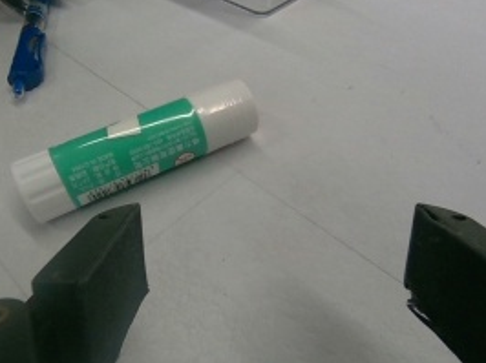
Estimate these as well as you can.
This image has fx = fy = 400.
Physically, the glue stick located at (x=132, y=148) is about 9.5 cm in length.
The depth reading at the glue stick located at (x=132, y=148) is 15.0 cm.
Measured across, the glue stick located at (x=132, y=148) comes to 2.4 cm.
